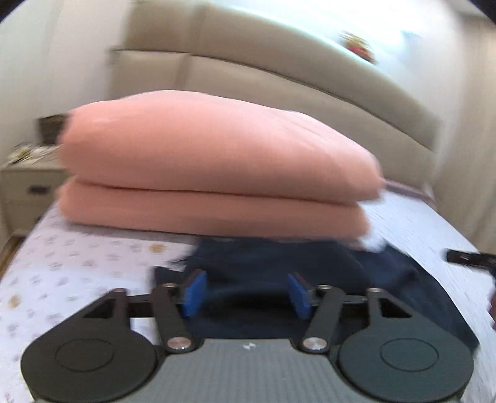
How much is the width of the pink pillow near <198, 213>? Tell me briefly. Something like 0.067 m.
